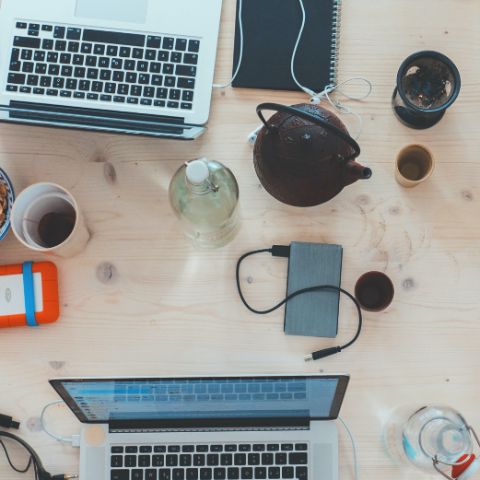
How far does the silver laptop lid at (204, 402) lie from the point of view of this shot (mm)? 883
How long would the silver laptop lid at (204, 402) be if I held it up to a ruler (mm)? 348
